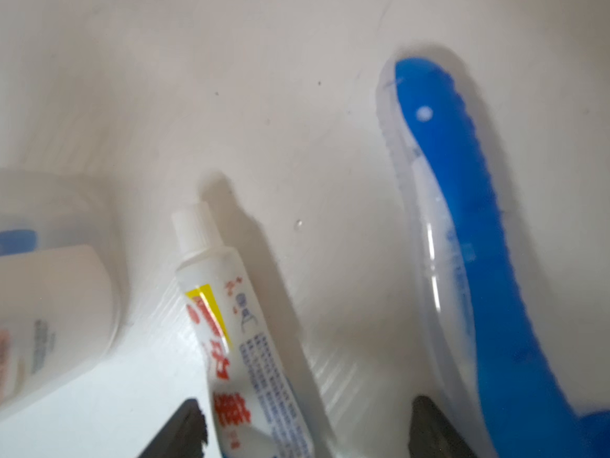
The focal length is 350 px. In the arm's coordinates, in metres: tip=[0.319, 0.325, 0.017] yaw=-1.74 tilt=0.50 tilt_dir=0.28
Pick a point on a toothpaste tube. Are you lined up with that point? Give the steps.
Toothpaste tube: at (247, 347)
Going straight down, the gripper lands at: (304, 419)
Error right in the picture ≈ -0.014 m
Error up in the picture ≈ 0.019 m
Picture right, in the arm's axes = (cos(yaw), sin(yaw)) = (cos(-1.74), sin(-1.74)) = (-0.168, -0.986)
Picture up, in the arm's axes = (-sin(yaw), cos(yaw)) = (0.986, -0.168)
Move = error right × picture right + error up × picture up = -0.014 × (-0.168, -0.986) + 0.019 × (0.986, -0.168) = (0.021, 0.011) m
New position = tip + move = (0.319, 0.325) + (0.021, 0.011) = (0.340, 0.336) m
Length of the move = √(0.021² + 0.011²) = 0.024 m
Lined up (within 0.02 m)? 0.024 ≥ 0.02, so no
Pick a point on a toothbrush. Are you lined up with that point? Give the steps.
Toothbrush: at (476, 237)
Going straight down, the gripper lands at: (304, 419)
Error right in the picture ≈ 0.043 m
Error up in the picture ≈ 0.046 m
Picture right, in the arm's axes = (cos(yaw), sin(yaw)) = (cos(-1.74), sin(-1.74)) = (-0.168, -0.986)
Picture up, in the arm's axes = (-sin(yaw), cos(yaw)) = (0.986, -0.168)
Move = error right × picture right + error up × picture up = 0.043 × (-0.168, -0.986) + 0.046 × (0.986, -0.168) = (0.038, -0.050) m
New position = tip + move = (0.319, 0.325) + (0.038, -0.050) = (0.357, 0.275) m
Length of the move = √(0.038² + (-0.050)²) = 0.063 m
Lined up (within 0.02 m)? 0.063 ≥ 0.02, so no
